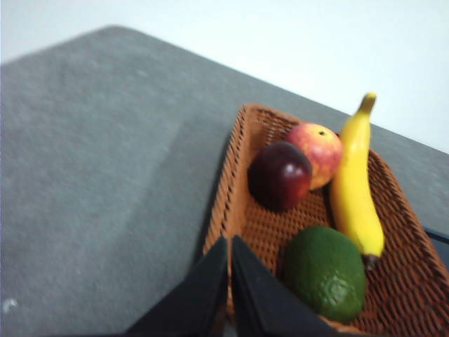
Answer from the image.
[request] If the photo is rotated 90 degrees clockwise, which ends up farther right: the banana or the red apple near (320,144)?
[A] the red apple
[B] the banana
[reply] [A]
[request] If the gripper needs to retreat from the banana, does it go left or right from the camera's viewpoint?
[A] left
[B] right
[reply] [A]
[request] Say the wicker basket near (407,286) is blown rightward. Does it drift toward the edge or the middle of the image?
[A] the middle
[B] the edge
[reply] [B]
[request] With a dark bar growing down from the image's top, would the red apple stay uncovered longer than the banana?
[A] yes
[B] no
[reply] [B]
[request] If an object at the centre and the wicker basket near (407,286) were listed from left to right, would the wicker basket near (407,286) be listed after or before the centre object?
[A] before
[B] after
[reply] [B]
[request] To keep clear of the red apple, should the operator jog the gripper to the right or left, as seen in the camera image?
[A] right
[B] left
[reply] [B]
